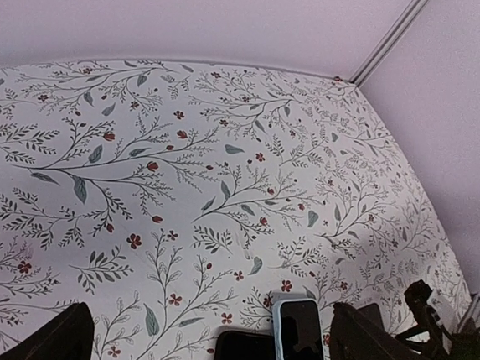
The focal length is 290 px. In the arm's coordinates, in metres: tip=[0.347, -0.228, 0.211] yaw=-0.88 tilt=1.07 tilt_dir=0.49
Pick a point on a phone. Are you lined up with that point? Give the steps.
Phone: at (244, 358)
Spot straight below the gripper: (140, 336)
Offset right in the picture ≈ 0.110 m
Offset up in the picture ≈ -0.022 m
Picture right, in the arm's axes = (cos(yaw), sin(yaw)) = (cos(-0.88), sin(-0.88)) = (0.637, -0.771)
Picture up, in the arm's axes = (-sin(yaw), cos(yaw)) = (0.771, 0.637)
Move = offset right × picture right + offset up × picture up = 0.110 × (0.637, -0.771) + (-0.022) × (0.771, 0.637) = (0.053, -0.099) m
Target = tip + move = (0.347, -0.228) + (0.053, -0.099) = (0.400, -0.327) m
Distance to move = √(0.053² + (-0.099)²) = 0.112 m
Lined up (within 0.02 m)? 0.112 ≥ 0.02, so no
